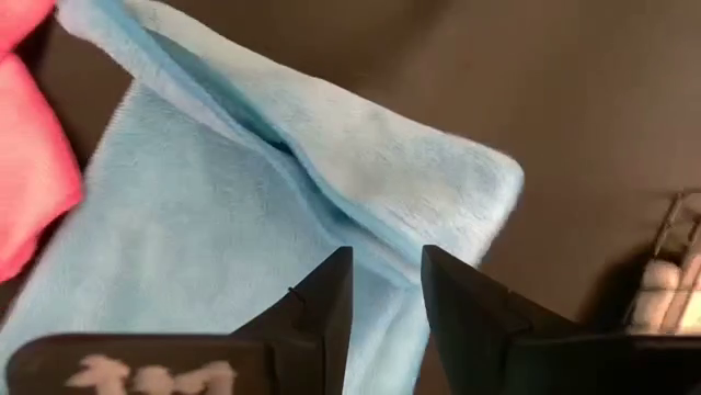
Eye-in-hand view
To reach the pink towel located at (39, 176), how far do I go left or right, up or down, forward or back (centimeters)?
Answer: 15.1 cm left, then 1.0 cm up, then 5.6 cm forward
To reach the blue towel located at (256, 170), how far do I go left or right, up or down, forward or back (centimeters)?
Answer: 6.2 cm left, then 0.2 cm up, then 9.1 cm forward
